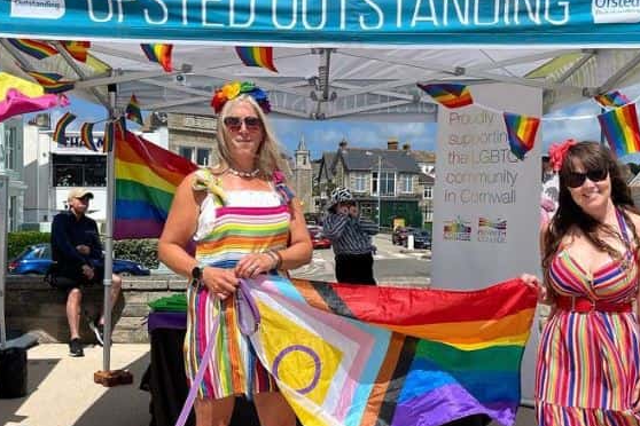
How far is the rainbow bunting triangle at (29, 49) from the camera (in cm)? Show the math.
Opposite edges: (10, 44), (58, 50)
Real size ~ 25.2 cm
Size in the image = sqrt((58 - 10)**2 + (50 - 44)**2) = 48 px
Focal length ~ 780 px
Depth = focal length * real size / size in the image = 780 * 25.2 / 48 = 409.5 cm
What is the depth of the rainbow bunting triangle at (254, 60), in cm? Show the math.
Opposite edges: (235, 47), (277, 72)
Real size ~ 22.4 cm
Size in the image = sqrt((277 - 235)**2 + (72 - 47)**2) = 49 px
Depth = focal length * real size / size in the image = 780 * 22.4 / 49 = 356.6 cm
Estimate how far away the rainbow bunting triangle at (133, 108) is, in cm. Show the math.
Opposite edges: (132, 94), (140, 125)
Real size ~ 27.3 cm
Size in the image = sqrt((140 - 132)**2 + (125 - 94)**2) = 32 px
Depth = focal length * real size / size in the image = 780 * 27.3 / 32 = 665.4 cm
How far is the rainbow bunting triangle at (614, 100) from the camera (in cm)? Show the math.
Opposite edges: (595, 101), (628, 97)
Real size ~ 20.7 cm
Size in the image = sqrt((628 - 595)**2 + (101 - 97)**2) = 33 px
Depth = focal length * real size / size in the image = 780 * 20.7 / 33 = 489.3 cm
